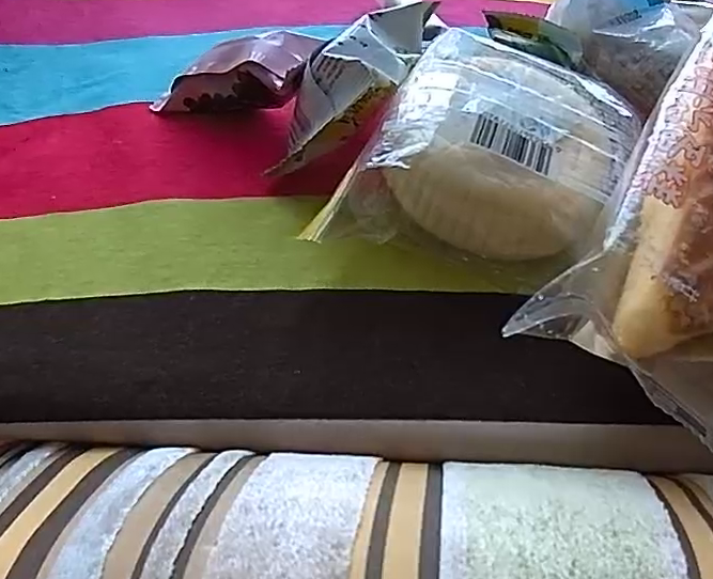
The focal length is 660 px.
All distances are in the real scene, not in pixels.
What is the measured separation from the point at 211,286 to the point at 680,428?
5.61 inches

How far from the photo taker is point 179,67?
0.288 m

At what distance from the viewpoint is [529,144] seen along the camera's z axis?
0.182 m

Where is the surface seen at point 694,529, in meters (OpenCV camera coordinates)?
(0.074, 0.049, 0.122)

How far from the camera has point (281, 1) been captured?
0.330 meters

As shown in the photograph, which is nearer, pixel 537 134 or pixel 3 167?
pixel 537 134

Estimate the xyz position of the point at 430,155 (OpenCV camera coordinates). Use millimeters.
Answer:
(20, -38, 180)

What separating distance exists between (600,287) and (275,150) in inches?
5.57

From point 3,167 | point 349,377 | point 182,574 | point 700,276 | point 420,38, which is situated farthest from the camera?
point 3,167

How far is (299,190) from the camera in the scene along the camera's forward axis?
22.7 cm

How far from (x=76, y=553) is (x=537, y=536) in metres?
0.094

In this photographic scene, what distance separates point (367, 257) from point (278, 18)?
177mm

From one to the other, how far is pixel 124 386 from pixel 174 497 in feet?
0.168

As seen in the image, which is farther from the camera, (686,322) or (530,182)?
(530,182)

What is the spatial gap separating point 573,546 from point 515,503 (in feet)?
0.057

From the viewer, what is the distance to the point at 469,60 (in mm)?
195

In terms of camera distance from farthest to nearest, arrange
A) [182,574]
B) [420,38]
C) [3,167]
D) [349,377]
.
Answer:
[3,167]
[420,38]
[349,377]
[182,574]

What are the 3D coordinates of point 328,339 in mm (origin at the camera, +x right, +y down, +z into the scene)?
(-8, 14, 185)

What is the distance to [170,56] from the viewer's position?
0.297 metres

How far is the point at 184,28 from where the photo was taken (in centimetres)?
31.5

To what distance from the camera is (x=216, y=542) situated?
0.393 feet

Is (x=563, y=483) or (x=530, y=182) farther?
(x=530, y=182)

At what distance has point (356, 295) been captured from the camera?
0.642 feet
